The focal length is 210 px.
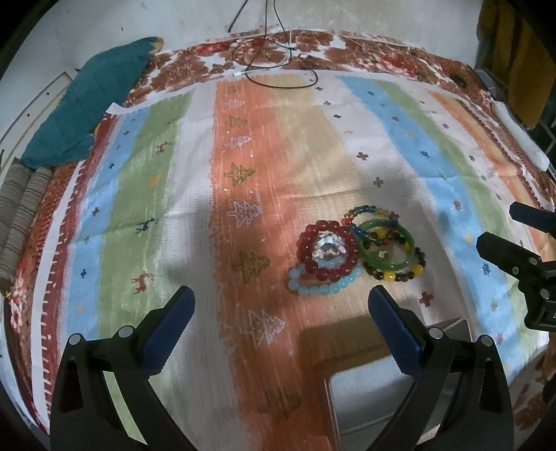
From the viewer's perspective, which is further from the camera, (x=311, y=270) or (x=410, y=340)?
(x=311, y=270)

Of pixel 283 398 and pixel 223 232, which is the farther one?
pixel 223 232

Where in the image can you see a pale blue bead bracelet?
[318, 283]

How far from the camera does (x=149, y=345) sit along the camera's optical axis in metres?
0.061

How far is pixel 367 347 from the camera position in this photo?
183 mm

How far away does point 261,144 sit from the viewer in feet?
1.036

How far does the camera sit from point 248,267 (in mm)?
222

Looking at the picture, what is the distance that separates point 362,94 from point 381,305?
50.7 centimetres

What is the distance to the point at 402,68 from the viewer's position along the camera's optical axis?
1.757 feet

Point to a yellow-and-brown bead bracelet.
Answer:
(398, 276)

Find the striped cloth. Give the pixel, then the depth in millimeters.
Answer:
(146, 194), 273 millimeters

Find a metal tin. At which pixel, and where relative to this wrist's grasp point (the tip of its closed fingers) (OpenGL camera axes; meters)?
[368, 399], offset (0.086, -0.134, -0.017)

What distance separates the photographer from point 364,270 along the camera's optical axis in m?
0.223

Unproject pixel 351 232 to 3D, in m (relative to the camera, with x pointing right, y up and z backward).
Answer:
(0.082, -0.005, -0.241)

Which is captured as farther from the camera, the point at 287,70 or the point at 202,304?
the point at 287,70

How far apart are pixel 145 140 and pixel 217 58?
0.411 m

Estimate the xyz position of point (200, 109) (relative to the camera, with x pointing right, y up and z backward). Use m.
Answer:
(-0.169, 0.250, -0.374)

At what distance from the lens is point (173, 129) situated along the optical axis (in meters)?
0.347

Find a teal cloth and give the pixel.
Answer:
(90,104)

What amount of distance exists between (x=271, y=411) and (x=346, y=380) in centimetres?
8.1

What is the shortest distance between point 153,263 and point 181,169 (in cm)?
15.0

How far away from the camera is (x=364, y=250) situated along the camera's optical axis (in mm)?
229

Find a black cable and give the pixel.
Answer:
[281, 88]
